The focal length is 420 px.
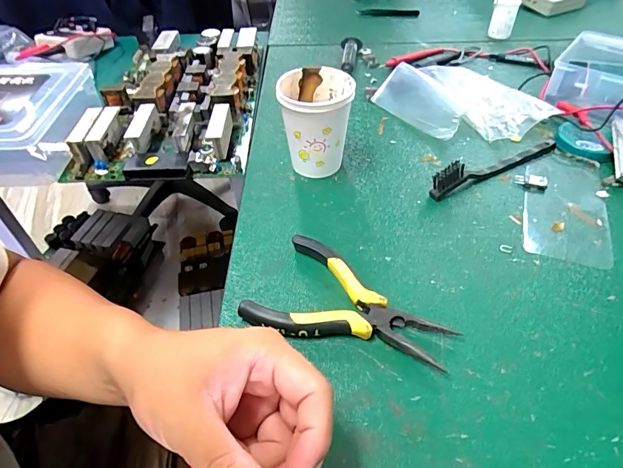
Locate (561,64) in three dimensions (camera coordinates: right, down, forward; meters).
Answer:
(0.291, -0.198, 0.488)

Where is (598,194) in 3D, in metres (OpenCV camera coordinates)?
(0.279, -0.038, 0.407)

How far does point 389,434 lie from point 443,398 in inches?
1.72

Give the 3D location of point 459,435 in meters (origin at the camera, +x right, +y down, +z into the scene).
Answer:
(0.091, 0.124, 0.258)

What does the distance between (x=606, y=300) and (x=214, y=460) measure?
30.7 centimetres

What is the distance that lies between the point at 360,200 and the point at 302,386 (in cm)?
23.7

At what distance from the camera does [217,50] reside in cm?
59.9

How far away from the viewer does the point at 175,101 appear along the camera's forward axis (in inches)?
20.48

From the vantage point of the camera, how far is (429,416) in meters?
0.266

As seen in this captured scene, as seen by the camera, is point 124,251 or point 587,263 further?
point 124,251

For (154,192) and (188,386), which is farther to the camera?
(154,192)

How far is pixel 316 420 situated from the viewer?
0.662ft

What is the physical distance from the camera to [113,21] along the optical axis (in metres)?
0.750

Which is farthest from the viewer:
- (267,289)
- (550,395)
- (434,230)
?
(434,230)

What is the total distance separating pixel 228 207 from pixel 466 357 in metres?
1.227

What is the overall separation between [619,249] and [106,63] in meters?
0.708

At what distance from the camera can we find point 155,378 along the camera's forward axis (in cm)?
21.9

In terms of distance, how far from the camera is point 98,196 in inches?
61.35

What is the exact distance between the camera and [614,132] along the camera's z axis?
1.444ft

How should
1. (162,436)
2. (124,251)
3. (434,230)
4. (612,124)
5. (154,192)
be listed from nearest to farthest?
(162,436) < (434,230) < (612,124) < (124,251) < (154,192)

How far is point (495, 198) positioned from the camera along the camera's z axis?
408mm

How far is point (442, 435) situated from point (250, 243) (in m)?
0.212

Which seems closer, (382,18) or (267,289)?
(267,289)
